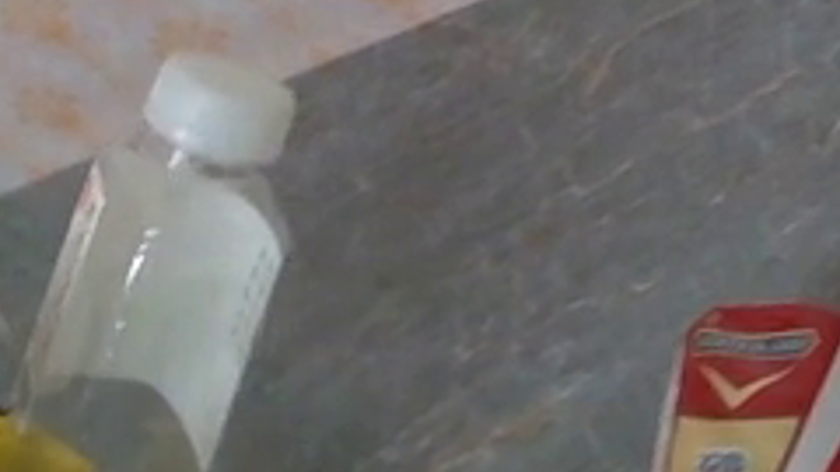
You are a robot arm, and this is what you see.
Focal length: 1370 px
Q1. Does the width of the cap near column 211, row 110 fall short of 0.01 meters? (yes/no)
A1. no

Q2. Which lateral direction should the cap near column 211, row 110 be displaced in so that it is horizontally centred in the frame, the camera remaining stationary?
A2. right

